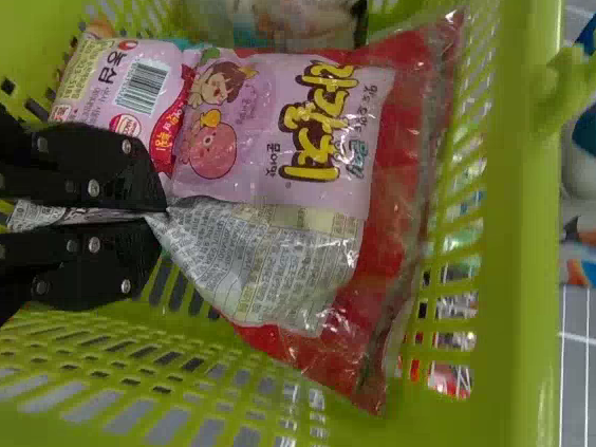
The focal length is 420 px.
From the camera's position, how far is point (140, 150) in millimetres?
142

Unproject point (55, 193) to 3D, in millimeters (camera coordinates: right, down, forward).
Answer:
(-66, -8, 113)

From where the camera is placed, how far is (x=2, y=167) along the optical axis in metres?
0.10

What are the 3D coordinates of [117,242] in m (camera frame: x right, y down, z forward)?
(-0.060, 0.006, 0.139)

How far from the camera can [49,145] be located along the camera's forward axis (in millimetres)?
112

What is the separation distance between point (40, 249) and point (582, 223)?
1.153 ft

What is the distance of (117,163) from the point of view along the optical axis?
0.14 meters

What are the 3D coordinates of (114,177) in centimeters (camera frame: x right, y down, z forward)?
(-5.9, -1.5, 13.6)

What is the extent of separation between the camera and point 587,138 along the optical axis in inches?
12.20

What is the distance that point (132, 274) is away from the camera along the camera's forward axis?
144mm

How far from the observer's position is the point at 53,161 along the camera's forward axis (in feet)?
0.37

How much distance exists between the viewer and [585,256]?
32.3 centimetres

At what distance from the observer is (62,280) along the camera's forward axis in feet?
0.40
